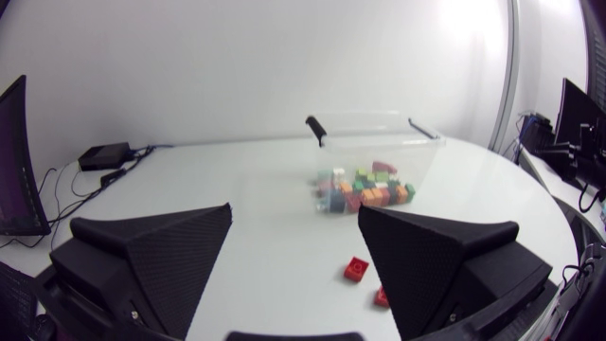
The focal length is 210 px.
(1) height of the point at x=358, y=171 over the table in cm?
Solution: 11.8 cm
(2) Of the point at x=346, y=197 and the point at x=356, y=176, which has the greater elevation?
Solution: The point at x=356, y=176
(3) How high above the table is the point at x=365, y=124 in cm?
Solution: 14.9 cm
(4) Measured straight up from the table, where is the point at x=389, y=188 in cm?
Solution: 6.0 cm
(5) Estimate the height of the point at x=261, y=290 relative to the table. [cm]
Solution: 0.0 cm
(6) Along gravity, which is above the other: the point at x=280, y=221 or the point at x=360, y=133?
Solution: The point at x=360, y=133
